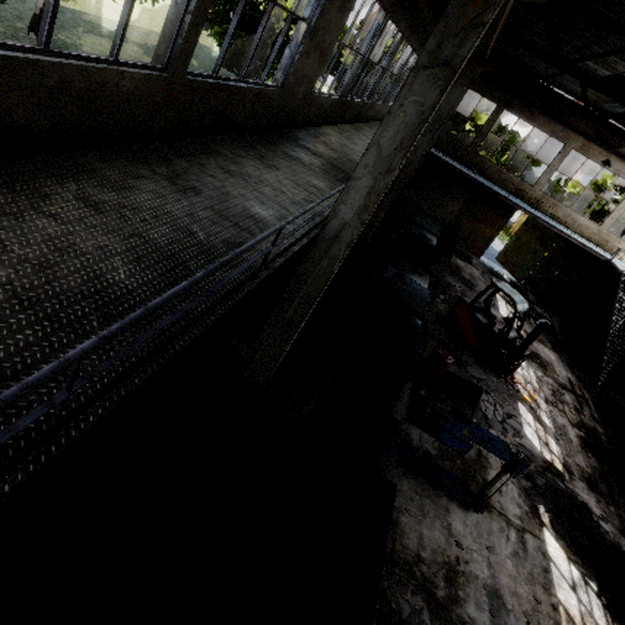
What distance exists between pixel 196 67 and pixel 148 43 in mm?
3795

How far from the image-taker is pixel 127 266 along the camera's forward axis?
376 cm

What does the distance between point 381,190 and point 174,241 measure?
2.78 m

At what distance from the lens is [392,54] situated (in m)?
16.8

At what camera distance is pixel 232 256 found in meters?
3.31

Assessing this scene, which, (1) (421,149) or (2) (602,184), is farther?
(2) (602,184)

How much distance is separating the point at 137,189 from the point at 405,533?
7341mm

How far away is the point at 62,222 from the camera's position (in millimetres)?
3774

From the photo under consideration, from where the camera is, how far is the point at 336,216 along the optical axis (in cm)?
605

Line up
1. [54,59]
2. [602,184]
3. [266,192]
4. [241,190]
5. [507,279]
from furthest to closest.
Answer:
1. [602,184]
2. [507,279]
3. [266,192]
4. [241,190]
5. [54,59]

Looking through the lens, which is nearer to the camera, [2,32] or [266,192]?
[266,192]

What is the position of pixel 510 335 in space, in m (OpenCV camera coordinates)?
(6.67, 0.66, 15.97)

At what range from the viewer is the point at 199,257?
4400mm

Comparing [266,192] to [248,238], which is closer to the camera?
[248,238]

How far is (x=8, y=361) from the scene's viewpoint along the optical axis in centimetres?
259

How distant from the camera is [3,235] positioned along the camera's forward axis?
332 cm

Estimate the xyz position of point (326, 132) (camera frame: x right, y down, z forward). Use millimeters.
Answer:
(397, -5313, 13180)

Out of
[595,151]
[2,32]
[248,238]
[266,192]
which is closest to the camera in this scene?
[248,238]

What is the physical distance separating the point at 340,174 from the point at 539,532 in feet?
29.0

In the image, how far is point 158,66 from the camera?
5370 mm

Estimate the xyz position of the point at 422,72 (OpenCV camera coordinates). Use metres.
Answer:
(1.25, -2.75, 5.10)

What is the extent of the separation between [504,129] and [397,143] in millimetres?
48987

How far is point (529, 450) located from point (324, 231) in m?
10.2
